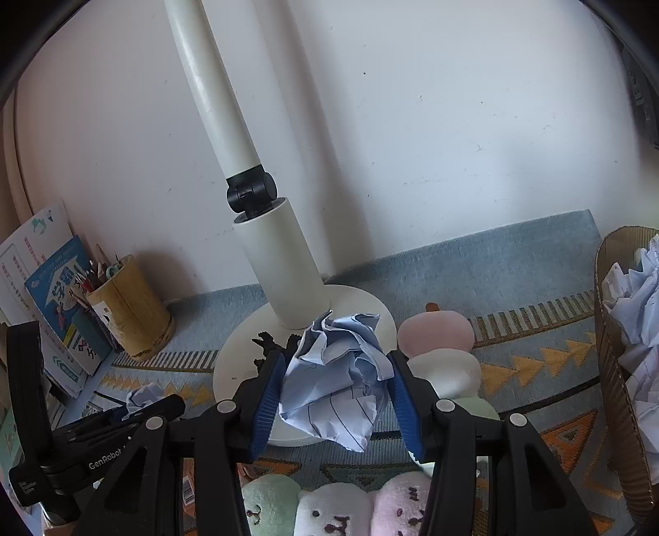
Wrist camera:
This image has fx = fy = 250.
Prompt: I want to know how far the spot at pixel x=503, y=264 is from the camera.
(A) 20.7 cm
(B) 98.0 cm
(C) 45.0 cm
(D) 213.3 cm
Response: A

Prompt: Compute the depth of the spot at pixel x=388, y=446 in camera coordinates.
(A) 26.7 cm
(B) 12.8 cm
Response: B

Prompt: Could you estimate how far the spot at pixel x=526, y=405 is from the camera?
(A) 17.7 cm
(B) 11.1 cm
Response: B

